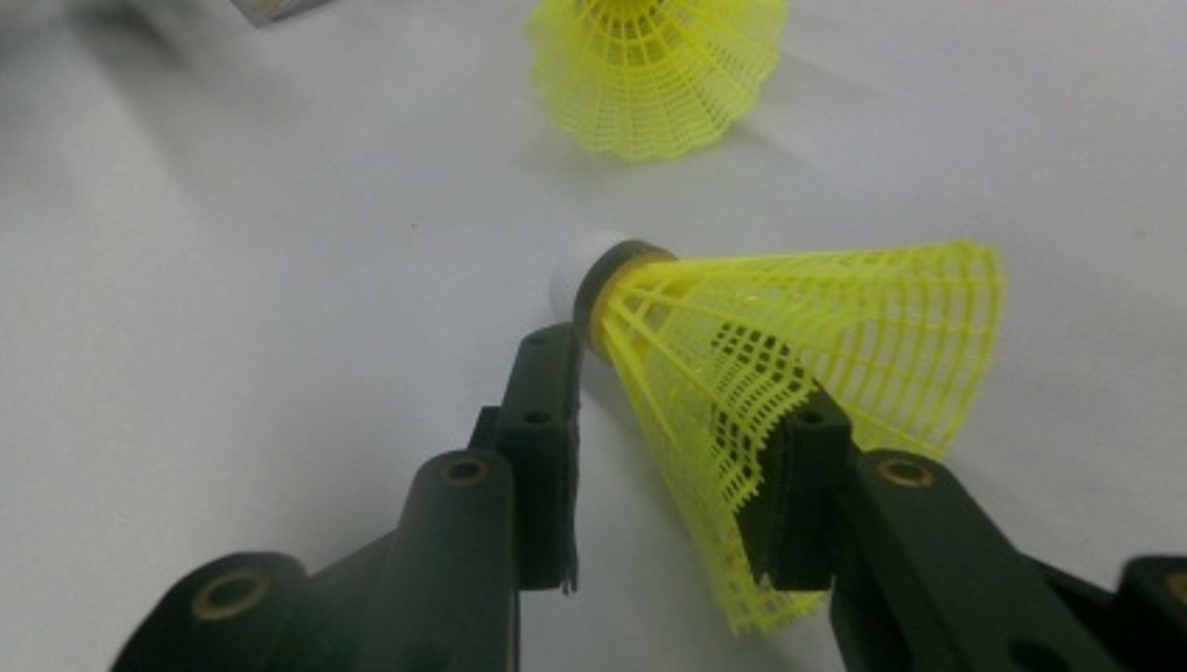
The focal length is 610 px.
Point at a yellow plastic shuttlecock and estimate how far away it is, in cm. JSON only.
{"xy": [653, 68], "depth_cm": 18.7}
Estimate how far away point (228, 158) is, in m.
0.205
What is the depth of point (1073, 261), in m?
0.139
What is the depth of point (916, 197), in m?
0.155
